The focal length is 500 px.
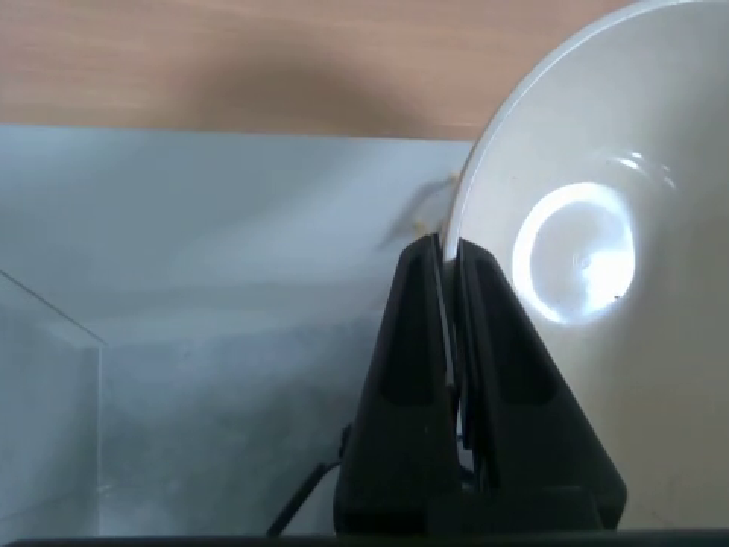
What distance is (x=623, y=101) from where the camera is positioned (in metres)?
0.141

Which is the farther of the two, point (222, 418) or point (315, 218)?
point (222, 418)

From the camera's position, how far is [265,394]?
91.1 centimetres

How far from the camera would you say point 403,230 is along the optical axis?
17.67 inches

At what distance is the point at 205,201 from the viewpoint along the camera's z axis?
0.350 m

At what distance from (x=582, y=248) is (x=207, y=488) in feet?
2.785

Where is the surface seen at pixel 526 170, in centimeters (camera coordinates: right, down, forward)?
(5.0, -3.2, 15.0)

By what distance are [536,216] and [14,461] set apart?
59.7 centimetres

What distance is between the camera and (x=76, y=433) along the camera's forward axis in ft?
2.409

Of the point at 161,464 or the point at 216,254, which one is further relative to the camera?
the point at 161,464

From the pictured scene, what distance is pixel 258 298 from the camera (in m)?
0.635

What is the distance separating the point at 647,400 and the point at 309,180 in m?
0.246

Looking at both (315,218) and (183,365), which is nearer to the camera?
(315,218)

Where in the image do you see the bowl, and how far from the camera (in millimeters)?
(672, 260), 164 millimeters

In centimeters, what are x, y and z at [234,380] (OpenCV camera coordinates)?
(-22.9, 19.1, 90.4)

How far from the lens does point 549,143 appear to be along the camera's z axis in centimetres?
14.7

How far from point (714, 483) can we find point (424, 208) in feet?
0.971

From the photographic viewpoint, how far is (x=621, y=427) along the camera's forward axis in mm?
158
